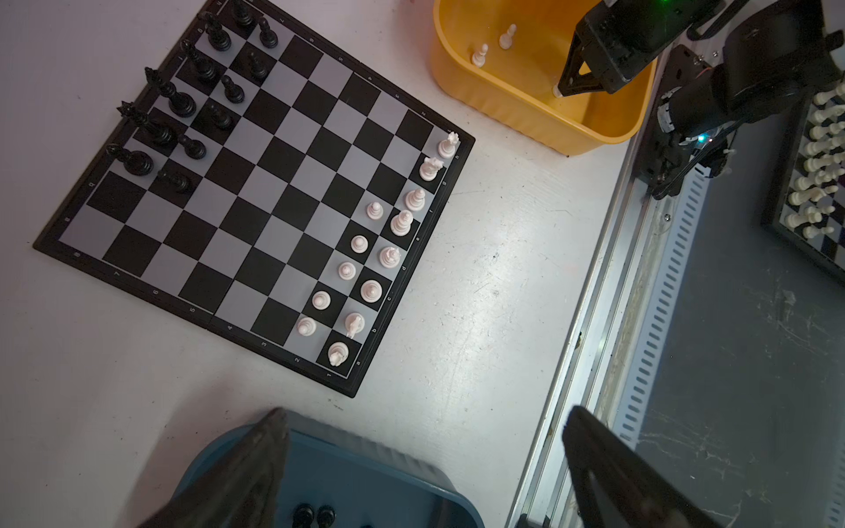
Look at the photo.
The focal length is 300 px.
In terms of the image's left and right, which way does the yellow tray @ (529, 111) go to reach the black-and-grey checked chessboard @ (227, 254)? Left
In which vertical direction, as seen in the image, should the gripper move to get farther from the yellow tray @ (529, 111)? Down
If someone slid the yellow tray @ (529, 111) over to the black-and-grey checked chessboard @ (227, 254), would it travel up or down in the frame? Down
